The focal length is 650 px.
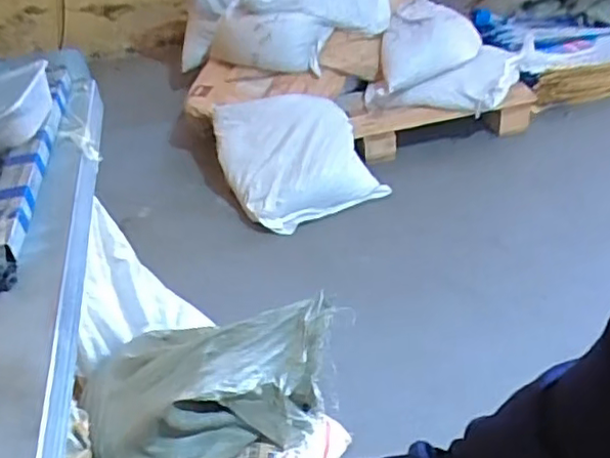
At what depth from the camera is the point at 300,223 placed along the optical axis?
6.221ft

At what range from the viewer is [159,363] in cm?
120.0

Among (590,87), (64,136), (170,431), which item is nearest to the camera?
(64,136)

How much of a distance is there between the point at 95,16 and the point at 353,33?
1088 millimetres

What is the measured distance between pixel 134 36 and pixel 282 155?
116.6 cm

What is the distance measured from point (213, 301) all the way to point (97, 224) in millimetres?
507

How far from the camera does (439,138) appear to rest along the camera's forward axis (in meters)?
2.148

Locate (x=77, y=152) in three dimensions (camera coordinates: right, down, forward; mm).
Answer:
(-223, -75, 625)

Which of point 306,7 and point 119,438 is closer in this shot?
point 119,438

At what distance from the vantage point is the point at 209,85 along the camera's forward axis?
7.204 ft

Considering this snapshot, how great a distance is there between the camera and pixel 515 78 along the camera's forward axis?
234.9 cm

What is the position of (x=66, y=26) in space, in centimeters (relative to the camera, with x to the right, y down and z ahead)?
(-98.9, -83.8, 265.3)

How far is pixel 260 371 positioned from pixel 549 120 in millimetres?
1736

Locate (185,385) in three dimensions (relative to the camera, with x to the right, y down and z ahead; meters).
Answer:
(-0.206, 0.271, 1.103)

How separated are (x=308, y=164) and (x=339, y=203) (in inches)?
6.06

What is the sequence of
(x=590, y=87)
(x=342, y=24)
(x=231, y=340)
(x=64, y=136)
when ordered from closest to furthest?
1. (x=64, y=136)
2. (x=231, y=340)
3. (x=342, y=24)
4. (x=590, y=87)

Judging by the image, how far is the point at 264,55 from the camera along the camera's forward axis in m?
2.175

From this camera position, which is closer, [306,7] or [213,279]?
[213,279]

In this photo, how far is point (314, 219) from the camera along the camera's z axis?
6.267 ft

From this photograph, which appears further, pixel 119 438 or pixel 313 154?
pixel 313 154

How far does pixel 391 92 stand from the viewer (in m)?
2.207

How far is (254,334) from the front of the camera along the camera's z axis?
47.34 inches

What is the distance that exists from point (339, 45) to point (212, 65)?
1.436 feet
